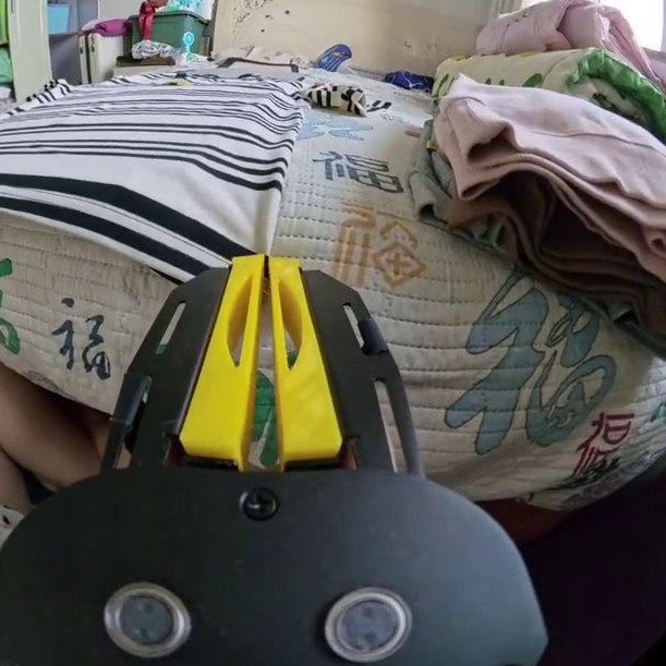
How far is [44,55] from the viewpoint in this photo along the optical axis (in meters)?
1.387

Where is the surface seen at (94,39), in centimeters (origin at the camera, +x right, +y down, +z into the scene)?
(-230.2, -291.3, 147.0)

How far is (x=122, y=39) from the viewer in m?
1.699

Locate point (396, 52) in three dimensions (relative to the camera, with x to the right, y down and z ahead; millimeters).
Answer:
(837, -2776, 2310)

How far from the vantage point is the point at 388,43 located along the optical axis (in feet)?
7.342

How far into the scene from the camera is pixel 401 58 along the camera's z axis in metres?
2.348

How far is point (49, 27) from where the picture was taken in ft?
4.094

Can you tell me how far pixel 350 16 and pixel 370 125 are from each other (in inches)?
120.75

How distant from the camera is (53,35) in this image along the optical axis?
137.8 cm

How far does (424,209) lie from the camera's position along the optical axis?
0.329 metres

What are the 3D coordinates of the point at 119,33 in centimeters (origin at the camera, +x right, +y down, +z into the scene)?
(-207.0, -303.6, 158.8)

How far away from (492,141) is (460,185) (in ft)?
0.192

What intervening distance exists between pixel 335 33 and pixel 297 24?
1.352ft

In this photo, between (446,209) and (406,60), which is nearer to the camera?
(446,209)

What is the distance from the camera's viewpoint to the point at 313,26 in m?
2.092

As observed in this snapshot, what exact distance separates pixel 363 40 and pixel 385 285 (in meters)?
3.459

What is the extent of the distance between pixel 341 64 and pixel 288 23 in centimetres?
76.3

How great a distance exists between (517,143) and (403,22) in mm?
3516

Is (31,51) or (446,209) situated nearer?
(446,209)

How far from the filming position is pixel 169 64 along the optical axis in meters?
1.728
